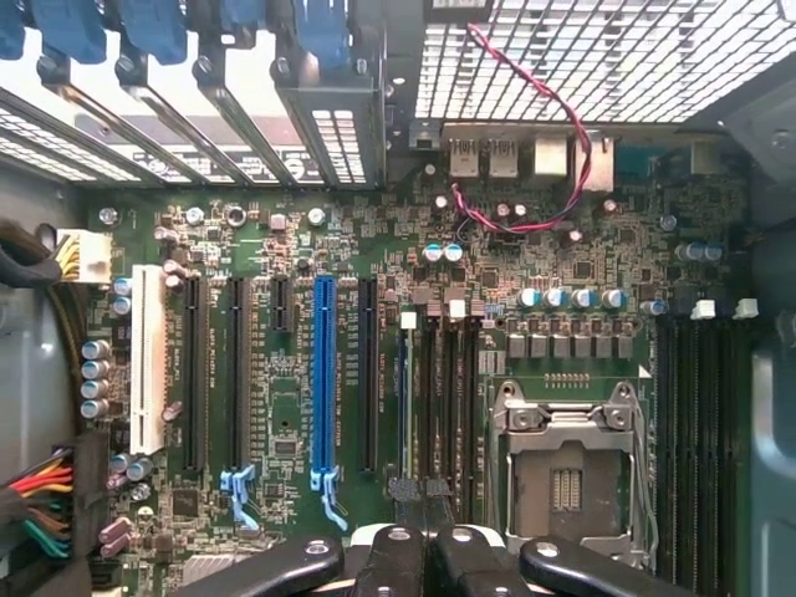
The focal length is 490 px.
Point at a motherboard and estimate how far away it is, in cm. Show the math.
Position in the image: (311, 348)
Edge pixels: (85, 388), (662, 357)
Size in the image = sqrt((662 - 85)^2 + (388 - 357)^2) = 578 px
Actual size: about 27.7 cm
Depth = focal length * actual size / size in the image = 490 * 27.7 / 578 = 23.5 cm
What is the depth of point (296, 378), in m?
0.24
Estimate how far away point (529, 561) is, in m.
0.08
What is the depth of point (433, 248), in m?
0.23
